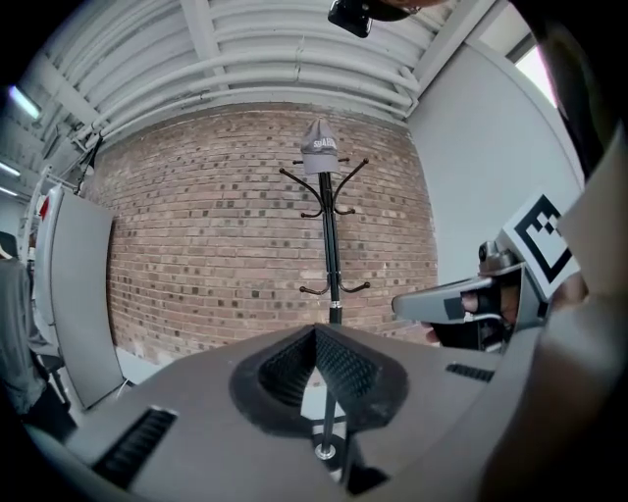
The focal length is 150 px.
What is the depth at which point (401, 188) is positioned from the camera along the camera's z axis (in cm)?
105.1

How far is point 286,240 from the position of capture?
34.21 inches

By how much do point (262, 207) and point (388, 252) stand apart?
2.891 feet

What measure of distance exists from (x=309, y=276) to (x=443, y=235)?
44.58 inches

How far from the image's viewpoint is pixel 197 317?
732 millimetres

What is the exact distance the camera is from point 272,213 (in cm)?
87.6

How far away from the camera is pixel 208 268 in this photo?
0.781 metres

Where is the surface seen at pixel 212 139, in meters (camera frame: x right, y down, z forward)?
(-0.803, -0.881, 0.878)

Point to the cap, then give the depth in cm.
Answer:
[318, 155], 45.7 cm

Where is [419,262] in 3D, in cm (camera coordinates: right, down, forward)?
(81.2, 9.2, 99.8)

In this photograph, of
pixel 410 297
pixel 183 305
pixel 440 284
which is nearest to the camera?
pixel 410 297

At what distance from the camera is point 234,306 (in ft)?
2.554

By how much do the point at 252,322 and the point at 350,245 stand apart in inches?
29.83

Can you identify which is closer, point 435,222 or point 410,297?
point 410,297

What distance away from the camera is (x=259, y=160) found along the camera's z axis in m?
0.907

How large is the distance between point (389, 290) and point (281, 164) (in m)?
1.141

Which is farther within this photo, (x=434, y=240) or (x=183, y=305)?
(x=434, y=240)

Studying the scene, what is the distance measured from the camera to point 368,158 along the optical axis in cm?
104.0
